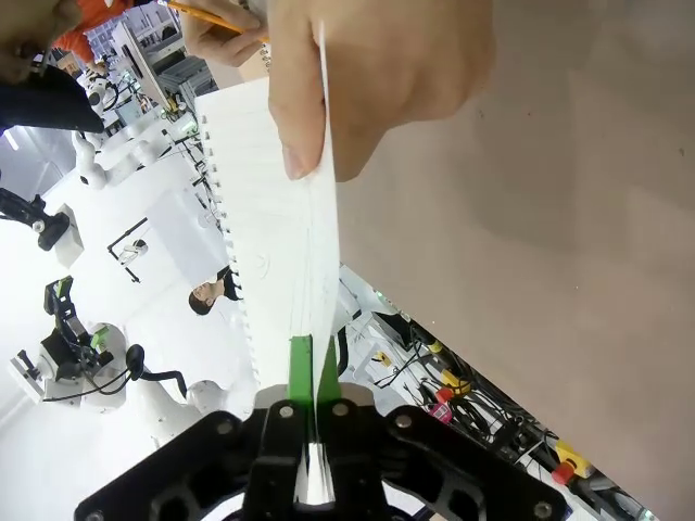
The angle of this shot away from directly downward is 76 degrees.
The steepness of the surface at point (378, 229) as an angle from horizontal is 0 degrees.
